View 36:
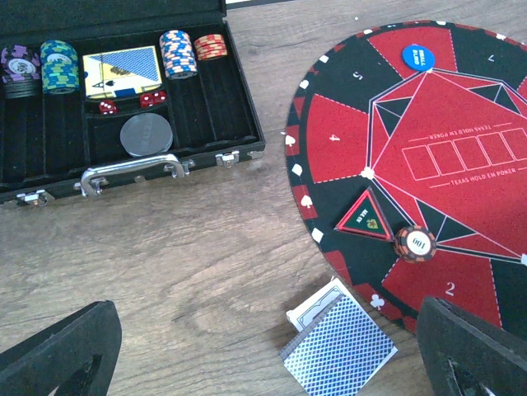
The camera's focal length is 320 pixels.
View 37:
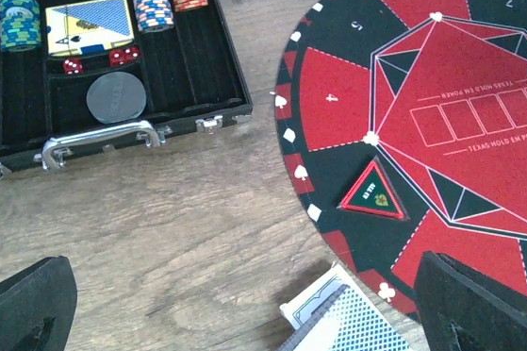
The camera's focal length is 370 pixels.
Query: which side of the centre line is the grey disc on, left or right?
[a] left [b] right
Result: a
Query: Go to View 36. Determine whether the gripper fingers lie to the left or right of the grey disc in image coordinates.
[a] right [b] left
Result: a
